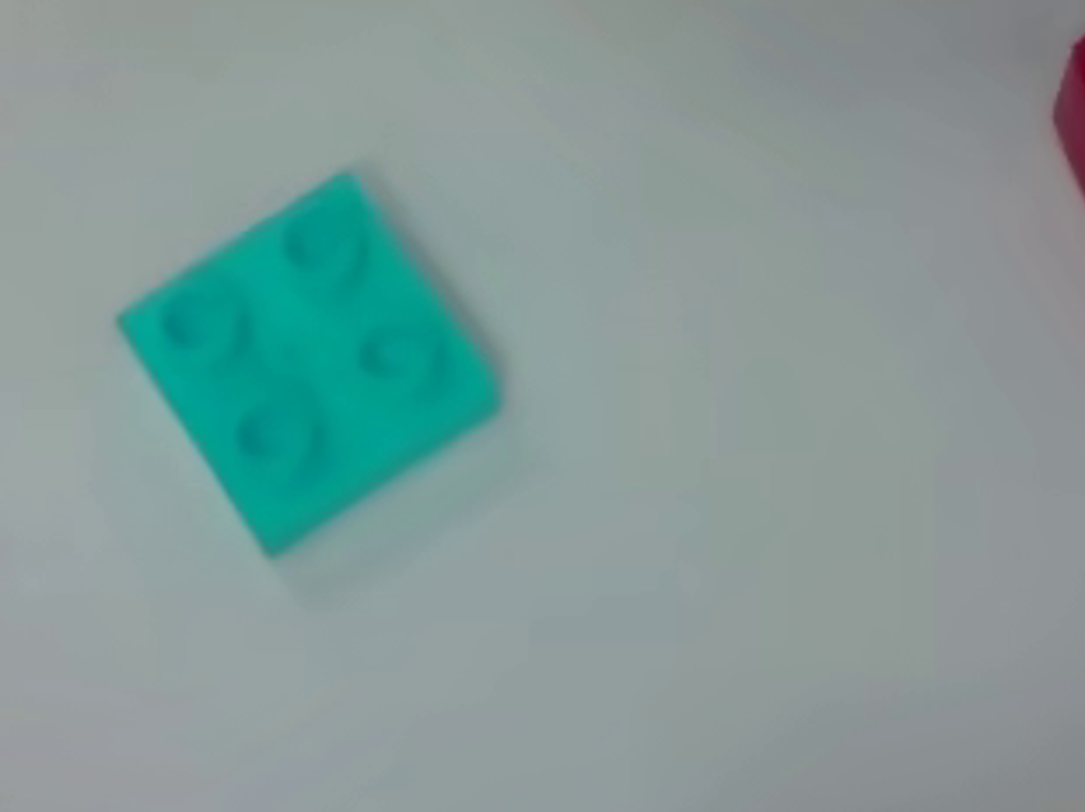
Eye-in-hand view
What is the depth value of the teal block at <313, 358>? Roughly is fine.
Estimated at 0.23 metres.
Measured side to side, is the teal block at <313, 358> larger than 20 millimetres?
yes
